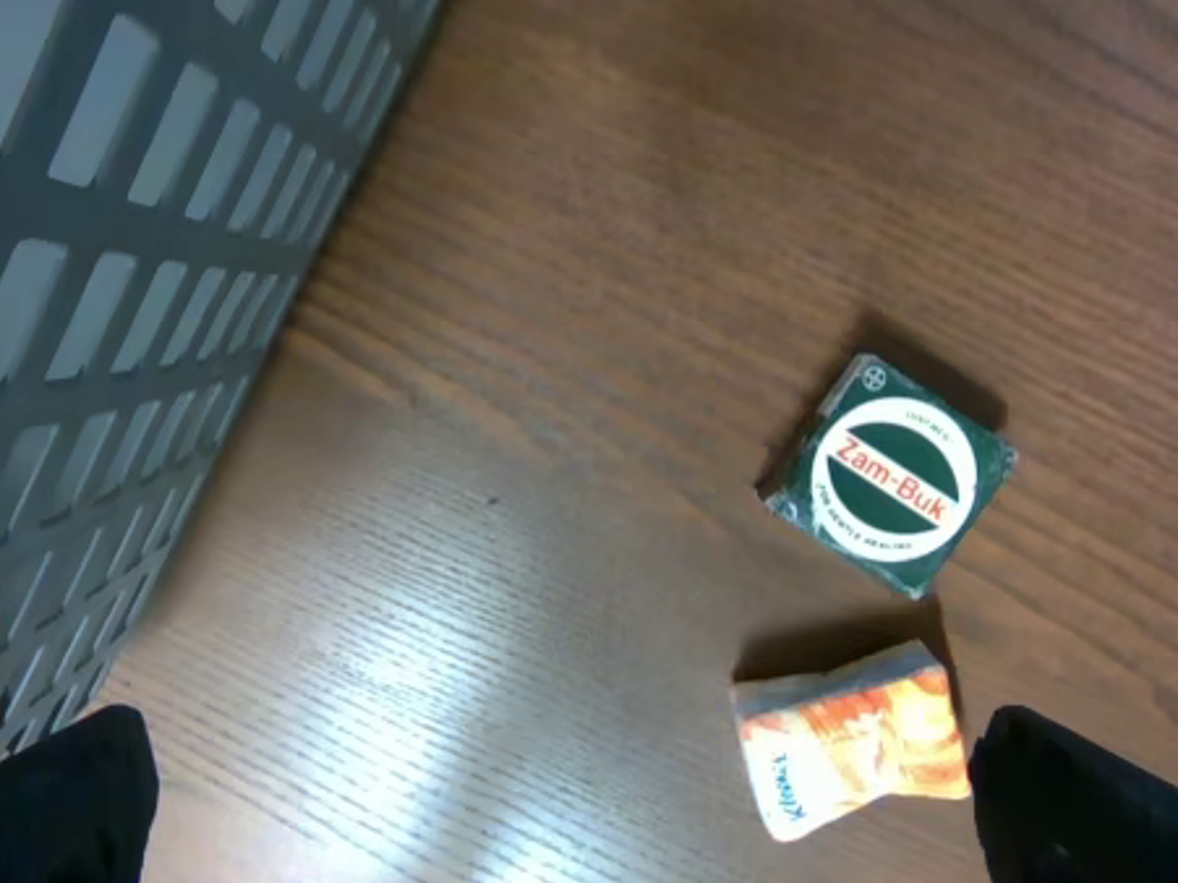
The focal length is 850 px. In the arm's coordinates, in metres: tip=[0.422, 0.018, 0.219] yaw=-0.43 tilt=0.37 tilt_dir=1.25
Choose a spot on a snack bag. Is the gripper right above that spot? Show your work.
Snack bag: pixel (847, 730)
Where the gripper would land: (575, 494)
Gap right in the image ≈ 0.095 m
Gap up in the image ≈ -0.074 m
Image right, in the arm's axes = (cos(yaw), sin(yaw)) = (cos(-0.43), sin(-0.43)) = (0.909, -0.417)
Image up, in the arm's axes = (-sin(yaw), cos(yaw)) = (0.417, 0.909)
Move = gap right * image right + gap up * image up = 0.095 * (0.909, -0.417) + (-0.074) * (0.417, 0.909) = (0.055, -0.107) m
New position = tip + move = (0.422, 0.018) + (0.055, -0.107) = (0.477, -0.089) m
Distance to move = sqrt(0.055^2 + (-0.107)^2) = 0.120 m
Lined up (within 0.02 m)? 0.120 >= 0.02, so no
